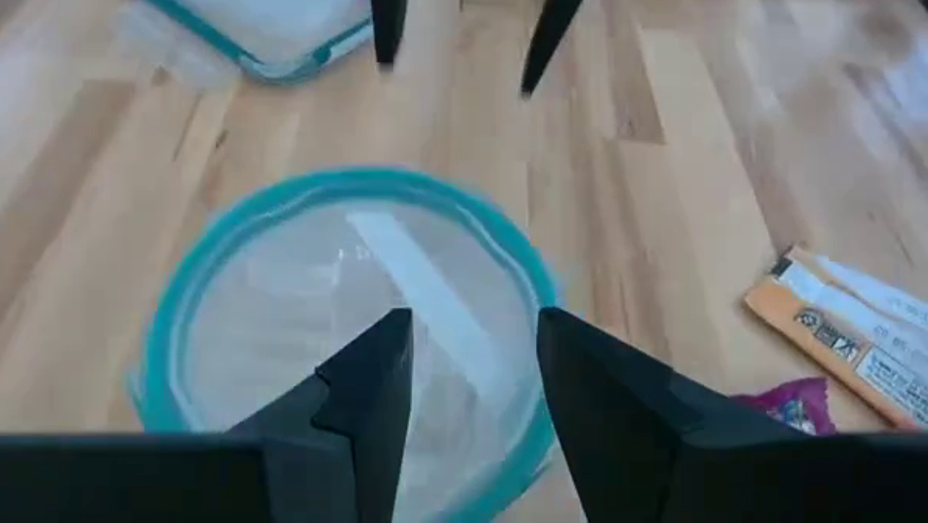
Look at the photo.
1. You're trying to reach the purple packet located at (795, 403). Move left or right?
right
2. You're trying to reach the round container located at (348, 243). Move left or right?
left
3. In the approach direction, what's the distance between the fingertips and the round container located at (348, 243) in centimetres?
6.1 cm
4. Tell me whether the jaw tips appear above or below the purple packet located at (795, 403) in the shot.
above
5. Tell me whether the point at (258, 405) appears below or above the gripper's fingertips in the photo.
below
